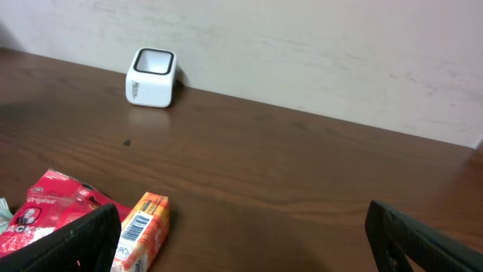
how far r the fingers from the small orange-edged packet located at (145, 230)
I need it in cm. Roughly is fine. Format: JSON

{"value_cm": 15}

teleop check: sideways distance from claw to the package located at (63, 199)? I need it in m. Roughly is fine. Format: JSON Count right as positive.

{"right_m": -0.17}

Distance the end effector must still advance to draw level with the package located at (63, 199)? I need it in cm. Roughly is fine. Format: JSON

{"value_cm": 11}

